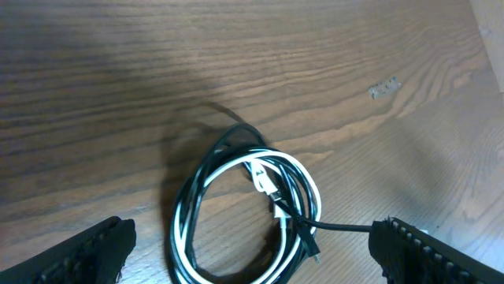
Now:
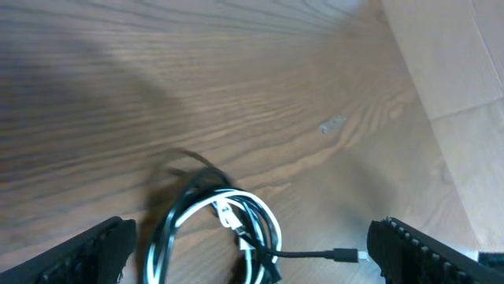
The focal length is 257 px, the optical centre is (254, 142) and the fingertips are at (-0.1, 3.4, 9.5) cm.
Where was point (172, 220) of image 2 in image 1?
[200, 180]
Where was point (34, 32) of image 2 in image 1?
out of view
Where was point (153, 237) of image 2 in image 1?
[180, 195]
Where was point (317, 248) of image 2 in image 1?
[361, 222]
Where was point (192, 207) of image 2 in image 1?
[223, 167]
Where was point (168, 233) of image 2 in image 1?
[195, 191]
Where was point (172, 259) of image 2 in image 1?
[201, 220]
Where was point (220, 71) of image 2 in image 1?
[258, 21]
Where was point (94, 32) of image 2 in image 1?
out of view
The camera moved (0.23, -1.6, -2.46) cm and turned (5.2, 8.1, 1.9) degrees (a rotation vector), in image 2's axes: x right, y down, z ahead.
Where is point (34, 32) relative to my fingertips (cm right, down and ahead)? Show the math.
Same point in image 1: out of view, so can't triangulate
Estimated depth ≈ 17.3 cm
Right of the camera ≈ -15.0 cm
Down from the camera ≈ -7.5 cm
Offset = (right, down, depth) − fingertips = (-15.0, -7.5, 17.3) − (-0.1, 3.4, 9.5) = (-14.9, -10.9, 7.8) cm
If I closed now, would that point be between the fingertips? no
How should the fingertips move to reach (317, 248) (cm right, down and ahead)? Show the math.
Same point in image 1: (361, 222)
Lens distortion: small
With the camera's turn undone = (361, 222) rotated by (-5.2, -8.1, -1.9) degrees = (326, 241)
Disparity in x = 326 − 317 = 9 px, too small to triangulate
Estimated depth ≈ 29.7 cm
Right of the camera ≈ 7.4 cm
Down from the camera ≈ 12.4 cm
Offset = (right, down, depth) − fingertips = (7.4, 12.4, 29.7) − (-0.1, 3.4, 9.5) = (7.5, 9.0, 20.2) cm
If I closed now, would that point be between the fingertips? no
